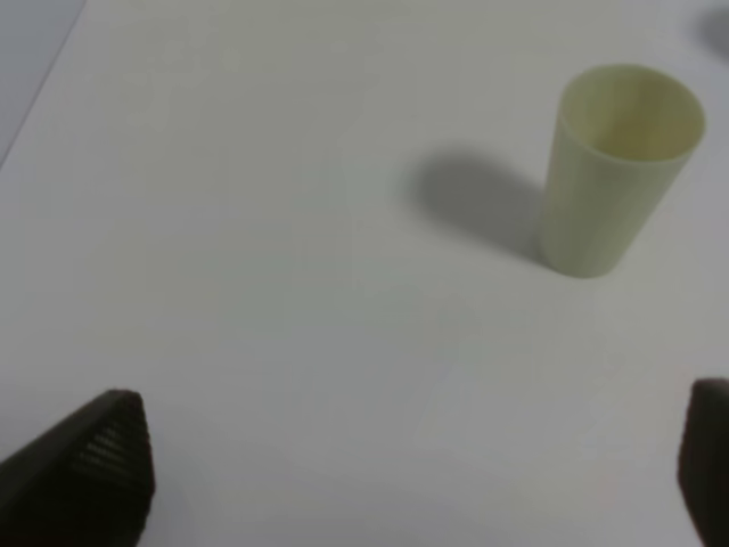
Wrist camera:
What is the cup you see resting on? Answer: A pale, whitish flat surface
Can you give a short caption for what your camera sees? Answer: A lone cup between dark gripper fingers
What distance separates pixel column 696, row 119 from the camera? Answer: ~311 millimetres
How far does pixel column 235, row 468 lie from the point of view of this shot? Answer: ~324 millimetres
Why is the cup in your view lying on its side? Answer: The cup isn't on its side; it's standing upright.
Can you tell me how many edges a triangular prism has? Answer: Nine edges
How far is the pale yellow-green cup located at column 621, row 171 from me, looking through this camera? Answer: ~301 millimetres
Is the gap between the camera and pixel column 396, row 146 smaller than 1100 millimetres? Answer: Yes
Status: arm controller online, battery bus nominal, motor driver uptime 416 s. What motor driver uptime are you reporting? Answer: 416 s
